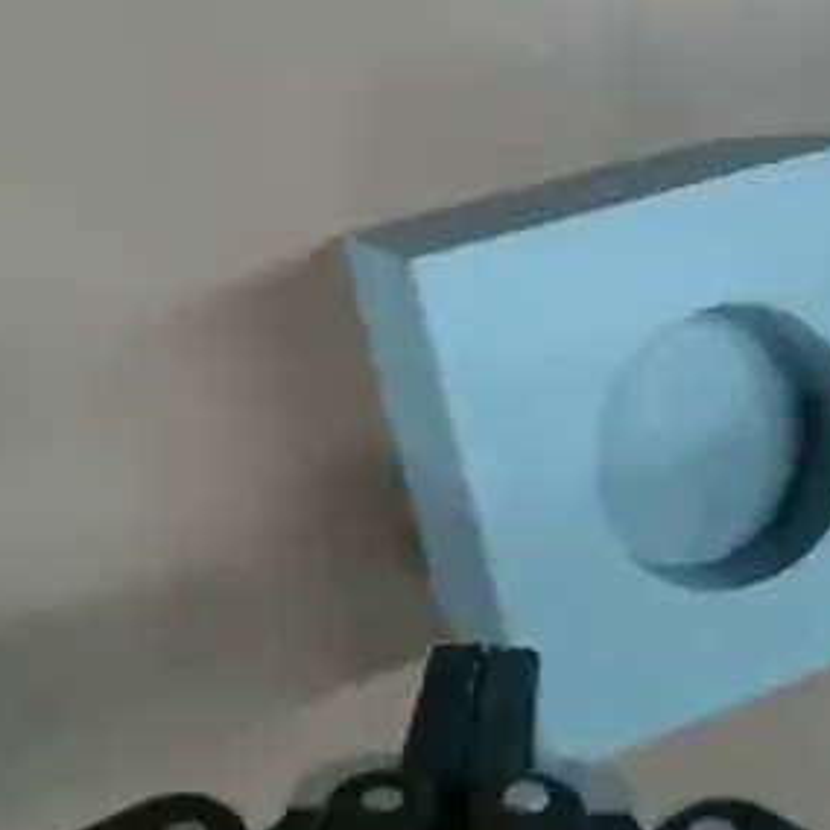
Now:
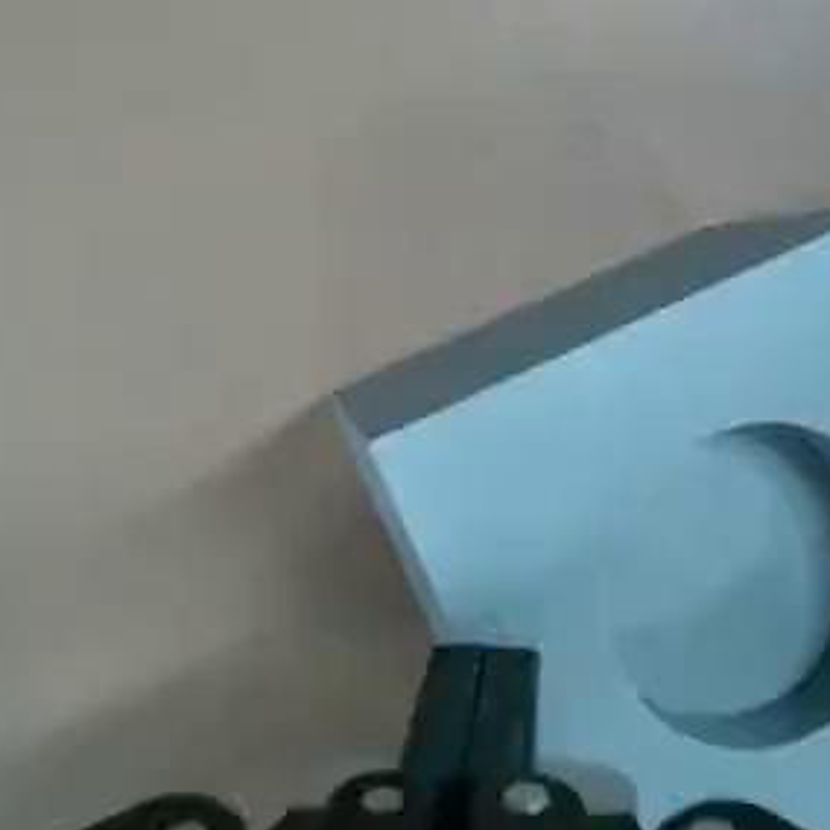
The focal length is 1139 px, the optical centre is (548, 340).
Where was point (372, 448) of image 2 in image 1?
[412, 266]
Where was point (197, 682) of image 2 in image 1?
[181, 487]
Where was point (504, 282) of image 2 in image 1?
[516, 157]
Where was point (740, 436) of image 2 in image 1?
[725, 314]
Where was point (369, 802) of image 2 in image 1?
on the gripper
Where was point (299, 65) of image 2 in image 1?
out of view
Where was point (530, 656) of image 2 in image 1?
on the gripper
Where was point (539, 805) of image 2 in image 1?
on the gripper
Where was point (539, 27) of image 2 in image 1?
out of view
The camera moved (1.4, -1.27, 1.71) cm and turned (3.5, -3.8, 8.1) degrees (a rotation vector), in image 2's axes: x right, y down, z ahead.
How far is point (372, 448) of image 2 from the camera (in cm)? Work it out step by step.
Match in image 1: (412, 266)
Lens distortion: small
With the camera's turn undone = (412, 266) rotated by (-3.5, 3.8, -8.1) degrees = (484, 350)
Disparity in x = 484 - 372 = 112 px
Pixels from centre = 484 - 548 = -64 px
Depth = (focal length * move right - pixels from centre * move ahead) / disparity = (1139 * 1.4 - (-64) * 1.71) / 112 = (1594.6 - (-109.44)) / 112 = 1704.04 / 112 = 15.2 cm
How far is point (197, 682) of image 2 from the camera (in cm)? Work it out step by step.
Match in image 1: (181, 487)
Lens distortion: small
With the camera's turn undone = (181, 487) rotated by (-3.5, 3.8, -8.1) degrees = (288, 600)
Disparity in x = 288 - 197 = 91 px
Pixels from centre = 288 - 548 = -260 px
Depth = (focal length * move right - pixels from centre * move ahead) / disparity = (1139 * 1.4 - (-260) * 1.71) / 91 = (1594.6 - (-444.6)) / 91 = 2039.2 / 91 = 22.4 cm
